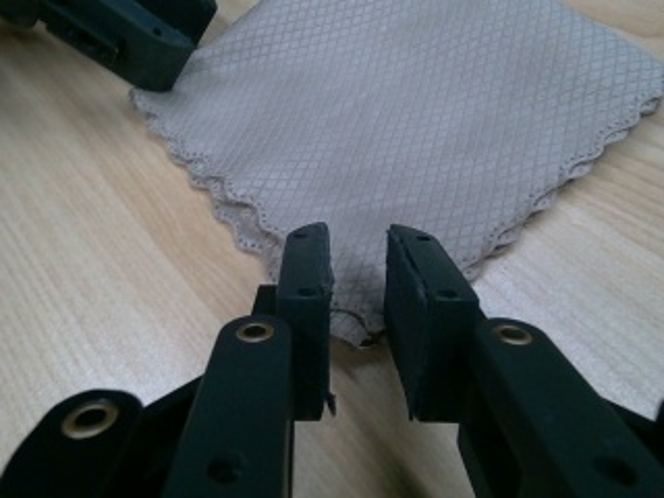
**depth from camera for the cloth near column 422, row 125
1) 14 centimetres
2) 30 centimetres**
1

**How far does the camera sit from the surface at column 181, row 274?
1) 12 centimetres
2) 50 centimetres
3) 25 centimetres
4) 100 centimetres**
1

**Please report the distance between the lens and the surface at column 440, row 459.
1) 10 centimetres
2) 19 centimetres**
1

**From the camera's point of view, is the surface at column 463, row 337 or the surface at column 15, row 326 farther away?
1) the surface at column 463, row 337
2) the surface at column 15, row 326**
2

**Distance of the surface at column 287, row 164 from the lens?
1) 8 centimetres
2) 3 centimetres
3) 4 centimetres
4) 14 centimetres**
4

